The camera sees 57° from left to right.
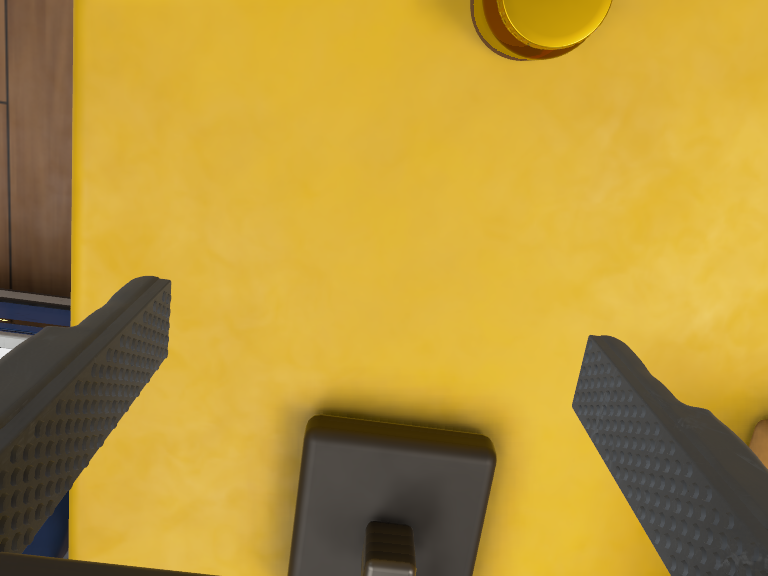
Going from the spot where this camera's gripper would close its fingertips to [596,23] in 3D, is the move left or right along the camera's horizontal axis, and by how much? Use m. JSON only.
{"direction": "right", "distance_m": 0.110}

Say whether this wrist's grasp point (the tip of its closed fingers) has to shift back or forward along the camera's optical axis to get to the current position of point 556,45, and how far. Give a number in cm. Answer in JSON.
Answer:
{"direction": "forward", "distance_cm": 15.5}

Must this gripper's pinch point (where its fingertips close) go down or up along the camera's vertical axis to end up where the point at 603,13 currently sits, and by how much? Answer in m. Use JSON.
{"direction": "up", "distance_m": 0.156}

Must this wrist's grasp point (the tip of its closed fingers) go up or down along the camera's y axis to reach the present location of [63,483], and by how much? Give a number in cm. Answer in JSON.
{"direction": "down", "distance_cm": 2.1}

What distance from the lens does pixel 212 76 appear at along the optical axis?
0.45m

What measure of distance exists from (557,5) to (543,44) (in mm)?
20

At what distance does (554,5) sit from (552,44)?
19 mm

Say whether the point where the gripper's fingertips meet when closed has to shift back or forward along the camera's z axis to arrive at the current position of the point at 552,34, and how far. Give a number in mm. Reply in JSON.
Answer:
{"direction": "forward", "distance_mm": 153}

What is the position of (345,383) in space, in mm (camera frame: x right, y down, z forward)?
(-28, 70, 517)

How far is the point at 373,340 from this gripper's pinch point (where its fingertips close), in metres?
0.30

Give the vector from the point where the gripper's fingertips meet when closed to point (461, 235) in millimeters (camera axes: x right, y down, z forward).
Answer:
(55, -53, 277)

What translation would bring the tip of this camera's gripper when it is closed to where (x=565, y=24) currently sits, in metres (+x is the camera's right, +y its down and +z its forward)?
(0.094, -0.151, 0.152)

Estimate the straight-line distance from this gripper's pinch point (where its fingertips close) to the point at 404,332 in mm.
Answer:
298

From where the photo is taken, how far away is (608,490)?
0.55 meters

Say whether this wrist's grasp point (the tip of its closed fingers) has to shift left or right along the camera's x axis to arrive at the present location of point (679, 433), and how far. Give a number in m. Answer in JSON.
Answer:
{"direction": "right", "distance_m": 0.065}

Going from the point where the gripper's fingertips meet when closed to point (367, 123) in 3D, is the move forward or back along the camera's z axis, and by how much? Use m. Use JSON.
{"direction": "forward", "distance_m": 0.254}

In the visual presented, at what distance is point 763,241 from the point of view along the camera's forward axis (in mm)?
487

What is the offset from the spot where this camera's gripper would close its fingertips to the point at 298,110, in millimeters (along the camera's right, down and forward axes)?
(-54, -132, 251)

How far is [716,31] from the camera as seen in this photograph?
446 millimetres

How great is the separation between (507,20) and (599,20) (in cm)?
4.6
